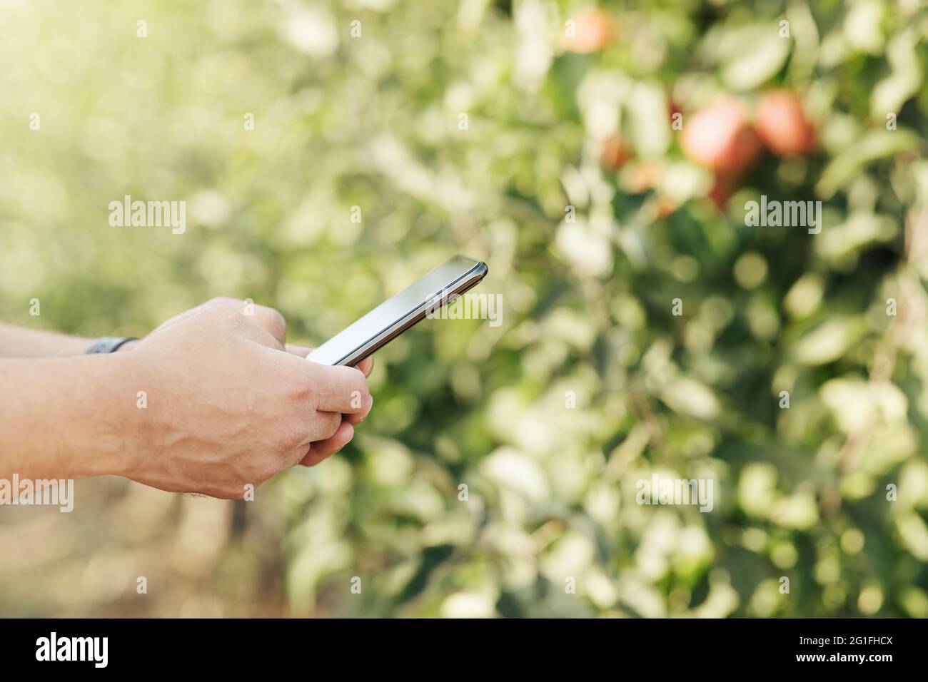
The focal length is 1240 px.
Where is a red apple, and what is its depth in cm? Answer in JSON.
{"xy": [721, 138], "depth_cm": 113.6}
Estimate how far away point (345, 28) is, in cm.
120.8
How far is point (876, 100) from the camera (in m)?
1.06
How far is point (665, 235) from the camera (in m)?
1.09
